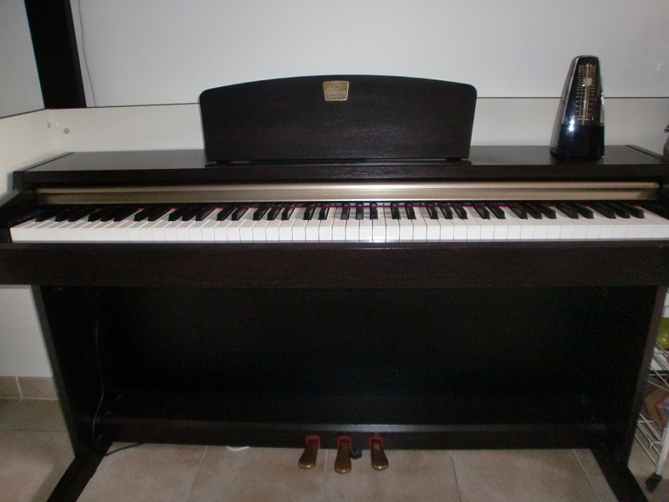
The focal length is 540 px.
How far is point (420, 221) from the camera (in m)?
1.004
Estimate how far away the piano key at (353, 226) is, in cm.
101.7
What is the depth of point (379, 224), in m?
1.001
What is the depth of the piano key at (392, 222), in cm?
101.0
